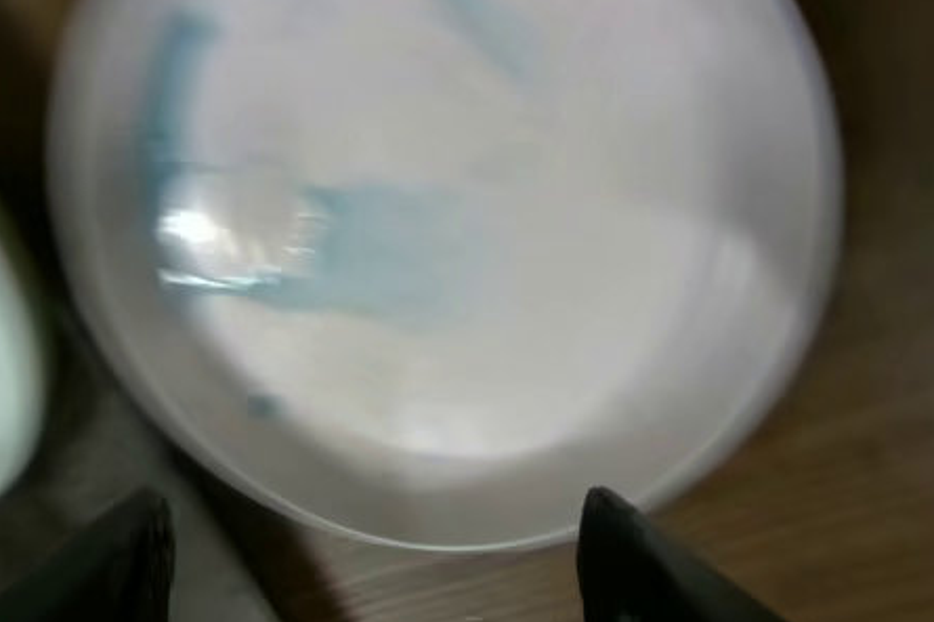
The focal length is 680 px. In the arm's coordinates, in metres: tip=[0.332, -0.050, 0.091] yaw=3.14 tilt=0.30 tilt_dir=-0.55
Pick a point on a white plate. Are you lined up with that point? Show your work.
White plate: at (446, 122)
Spot straight below the gripper: (468, 306)
Error right in the image ≈ -0.008 m
Error up in the image ≈ 0.049 m
Image right, in the arm's axes = (cos(yaw), sin(yaw)) = (cos(3.14), sin(3.14)) = (-1.000, 0.002)
Image up, in the arm's axes = (-sin(yaw), cos(yaw)) = (-0.002, -1.000)
Move = error right × image right + error up × image up = -0.008 × (-1.000, 0.002) + 0.049 × (-0.002, -1.000) = (0.008, -0.049) m
Target = tip + move = (0.332, -0.050) + (0.008, -0.049) = (0.340, -0.099) m
Length of the move = √(0.008² + (-0.049)²) = 0.050 m
Lined up (within 0.02 m)? 0.050 ≥ 0.02, so no
